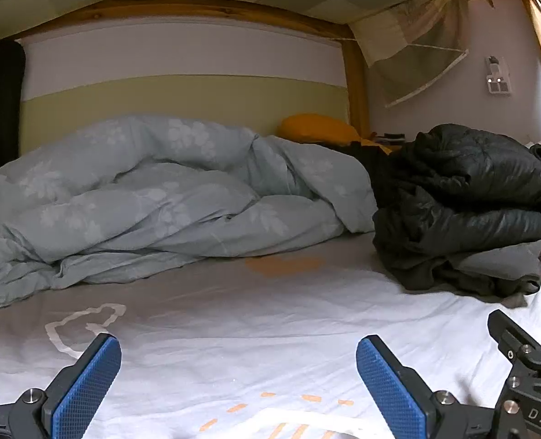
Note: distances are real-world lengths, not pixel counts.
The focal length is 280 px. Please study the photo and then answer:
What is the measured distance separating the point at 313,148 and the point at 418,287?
1.838 feet

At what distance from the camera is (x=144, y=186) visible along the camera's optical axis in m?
0.46

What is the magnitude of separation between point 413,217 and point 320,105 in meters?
1.11

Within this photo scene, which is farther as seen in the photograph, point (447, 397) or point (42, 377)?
point (42, 377)

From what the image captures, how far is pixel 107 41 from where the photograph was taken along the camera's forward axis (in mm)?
793

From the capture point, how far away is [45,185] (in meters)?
0.44

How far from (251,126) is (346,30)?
0.79m

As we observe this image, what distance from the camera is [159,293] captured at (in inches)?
14.84

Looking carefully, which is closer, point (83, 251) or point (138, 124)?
point (83, 251)

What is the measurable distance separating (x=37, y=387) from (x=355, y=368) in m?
0.30

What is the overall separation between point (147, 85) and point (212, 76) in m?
0.26

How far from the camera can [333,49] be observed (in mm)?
1254

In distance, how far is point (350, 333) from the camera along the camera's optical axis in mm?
266

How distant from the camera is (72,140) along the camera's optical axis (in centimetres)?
50.3

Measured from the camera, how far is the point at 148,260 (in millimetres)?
448

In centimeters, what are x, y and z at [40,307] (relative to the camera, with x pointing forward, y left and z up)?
(30.3, 34.8, -12.4)

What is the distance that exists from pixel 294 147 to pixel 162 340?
0.68m

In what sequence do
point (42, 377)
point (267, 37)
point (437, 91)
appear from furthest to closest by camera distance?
point (267, 37) → point (437, 91) → point (42, 377)

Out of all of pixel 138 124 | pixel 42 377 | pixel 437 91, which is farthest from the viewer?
pixel 437 91

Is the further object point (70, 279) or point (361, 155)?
point (361, 155)

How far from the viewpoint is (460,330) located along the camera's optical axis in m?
0.24

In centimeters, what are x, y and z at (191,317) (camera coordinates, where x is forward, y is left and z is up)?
(30.9, 9.3, -11.6)

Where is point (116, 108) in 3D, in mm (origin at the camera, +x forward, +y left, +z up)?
(865, 550, 431)
